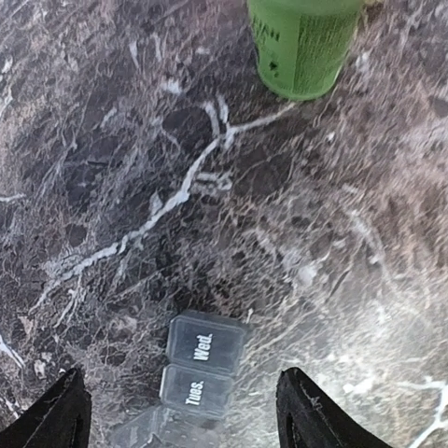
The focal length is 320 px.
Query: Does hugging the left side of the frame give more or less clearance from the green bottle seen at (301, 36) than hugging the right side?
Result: more
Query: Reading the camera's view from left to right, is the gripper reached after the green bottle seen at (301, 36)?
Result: no
